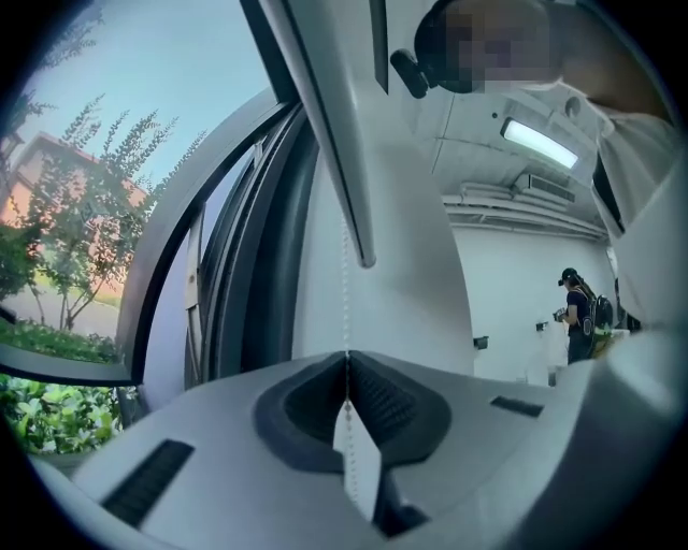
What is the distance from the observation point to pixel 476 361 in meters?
1.37

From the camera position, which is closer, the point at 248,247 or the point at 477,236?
the point at 248,247

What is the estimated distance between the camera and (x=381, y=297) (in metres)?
0.20

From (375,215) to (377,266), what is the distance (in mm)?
86

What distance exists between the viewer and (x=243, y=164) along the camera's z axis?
292 mm

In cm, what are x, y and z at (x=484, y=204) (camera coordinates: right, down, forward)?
(163.9, -80.0, 146.9)

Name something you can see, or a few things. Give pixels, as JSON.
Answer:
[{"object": "window", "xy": [97, 226]}, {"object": "chain", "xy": [345, 290]}]

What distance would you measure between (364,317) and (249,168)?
1.200ft

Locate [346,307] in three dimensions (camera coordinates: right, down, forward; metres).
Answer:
(0.002, 0.045, 0.202)

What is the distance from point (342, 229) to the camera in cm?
24.3

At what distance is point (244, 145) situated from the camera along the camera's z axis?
0.858 ft

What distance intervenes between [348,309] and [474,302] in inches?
81.93

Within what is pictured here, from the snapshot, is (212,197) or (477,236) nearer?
(212,197)

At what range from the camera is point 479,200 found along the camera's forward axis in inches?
57.16

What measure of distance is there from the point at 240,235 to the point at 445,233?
0.897 ft

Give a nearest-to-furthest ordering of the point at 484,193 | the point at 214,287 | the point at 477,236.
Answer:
the point at 214,287
the point at 484,193
the point at 477,236

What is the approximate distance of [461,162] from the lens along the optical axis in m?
1.35

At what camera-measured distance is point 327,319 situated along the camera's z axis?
0.20 meters
